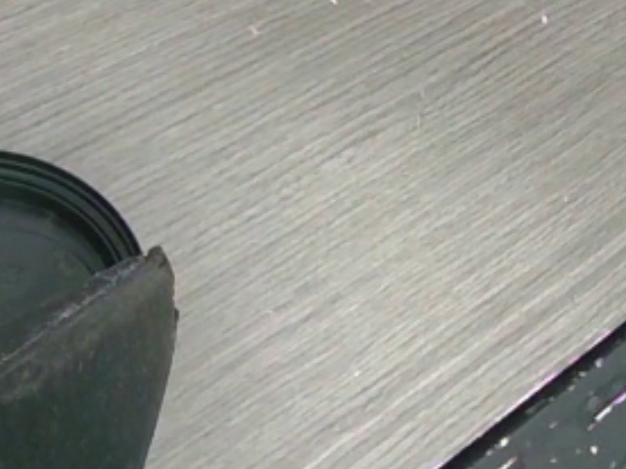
Measured in 3D, the distance from the point at (x=139, y=463) to the point at (x=354, y=354) is 22.5 cm.
For the point at (x=459, y=23) versus the point at (x=139, y=463), closer to the camera is the point at (x=139, y=463).
The point at (x=119, y=413) appears at a camera distance of 13.5 cm.
